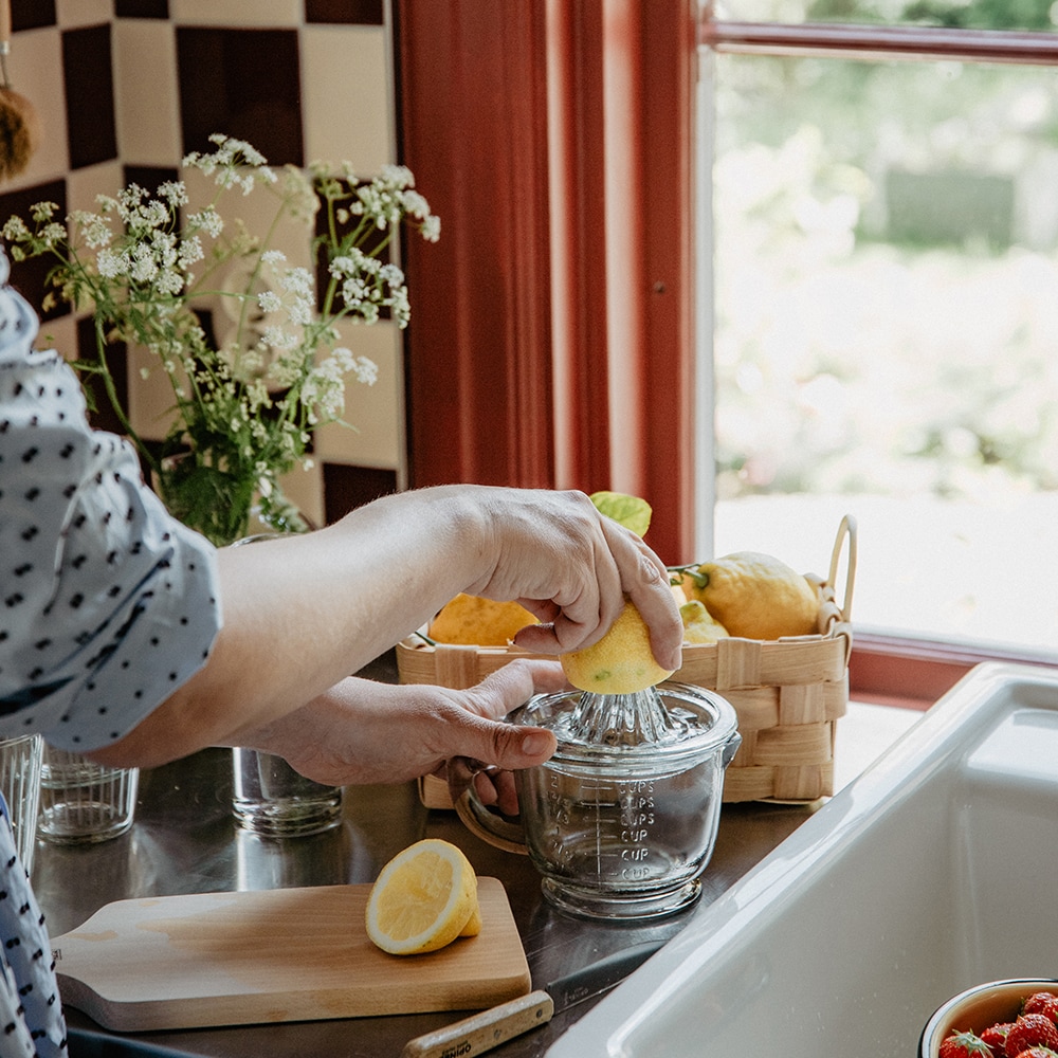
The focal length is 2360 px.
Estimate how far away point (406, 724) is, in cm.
141.4
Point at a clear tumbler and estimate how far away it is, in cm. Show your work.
Pixel: (84, 799)
Endpoints: (40, 790), (134, 808)
Size in the image = sqrt((134 - 40)^2 + (808 - 790)^2) = 96 px
True size: about 6.0 cm
Distance = focal length * true size / size in the image = 2360 * 6.0 / 96 = 147.5 cm
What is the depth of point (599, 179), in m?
1.656
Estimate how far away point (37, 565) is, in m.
0.979
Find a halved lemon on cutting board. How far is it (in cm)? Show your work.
Pixel: (423, 899)
Endpoints: (379, 946), (466, 857)
Size in the image = sqrt((466 - 379)^2 + (946 - 857)^2) = 124 px
True size: about 6.9 cm
Distance = focal length * true size / size in the image = 2360 * 6.9 / 124 = 131.3 cm
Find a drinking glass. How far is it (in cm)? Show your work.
Pixel: (280, 798)
Endpoints: (234, 777), (339, 823)
Size in the image = sqrt((339 - 234)^2 + (823 - 777)^2) = 115 px
True size: about 7.1 cm
Distance = focal length * true size / size in the image = 2360 * 7.1 / 115 = 145.7 cm
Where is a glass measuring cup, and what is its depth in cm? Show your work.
Pixel: (625, 798)
Endpoints: (583, 914), (668, 683)
Size in the image = sqrt((668 - 583)^2 + (914 - 683)^2) = 246 px
True size: about 14.1 cm
Distance = focal length * true size / size in the image = 2360 * 14.1 / 246 = 135.3 cm
